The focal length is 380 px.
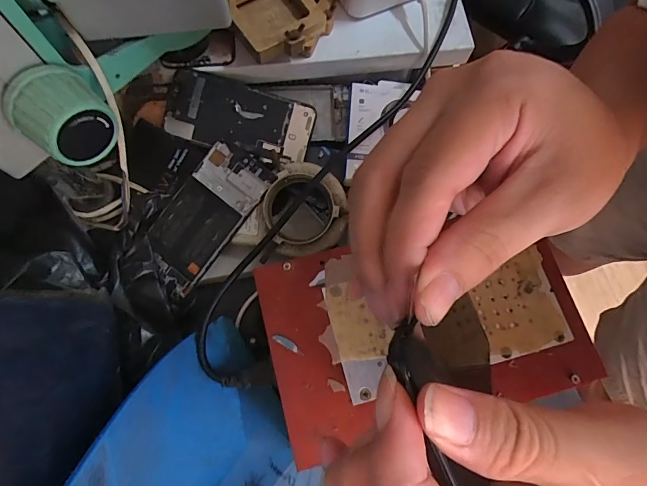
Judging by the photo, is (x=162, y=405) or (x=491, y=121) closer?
(x=491, y=121)

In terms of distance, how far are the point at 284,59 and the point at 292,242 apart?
7.42 inches

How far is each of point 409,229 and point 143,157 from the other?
33.5 centimetres

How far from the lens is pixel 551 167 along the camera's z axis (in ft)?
0.452

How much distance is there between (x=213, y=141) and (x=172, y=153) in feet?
0.139

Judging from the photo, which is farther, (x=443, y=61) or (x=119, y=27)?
(x=443, y=61)

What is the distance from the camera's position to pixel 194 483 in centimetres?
29.5

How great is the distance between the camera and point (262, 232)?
1.223 feet

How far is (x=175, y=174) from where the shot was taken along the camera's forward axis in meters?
0.389

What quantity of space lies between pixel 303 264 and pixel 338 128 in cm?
16.9

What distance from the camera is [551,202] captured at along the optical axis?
0.135m

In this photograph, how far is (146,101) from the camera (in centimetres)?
39.9

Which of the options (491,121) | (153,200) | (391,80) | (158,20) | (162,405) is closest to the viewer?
(491,121)

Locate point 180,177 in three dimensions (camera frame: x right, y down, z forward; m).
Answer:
(-0.146, -0.067, 0.389)

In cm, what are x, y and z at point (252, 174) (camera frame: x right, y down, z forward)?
(-6.9, -6.6, 37.1)

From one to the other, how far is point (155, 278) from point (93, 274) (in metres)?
0.055

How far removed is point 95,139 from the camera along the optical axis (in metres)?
0.252

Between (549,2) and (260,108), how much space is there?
889mm

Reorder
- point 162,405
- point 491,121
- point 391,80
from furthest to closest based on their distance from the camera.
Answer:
1. point 391,80
2. point 162,405
3. point 491,121

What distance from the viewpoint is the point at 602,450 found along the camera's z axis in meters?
0.110

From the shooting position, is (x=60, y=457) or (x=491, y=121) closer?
(x=491, y=121)

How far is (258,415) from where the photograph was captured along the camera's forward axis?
1.149 feet

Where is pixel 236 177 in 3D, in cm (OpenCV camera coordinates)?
(-8.5, -6.4, 37.3)
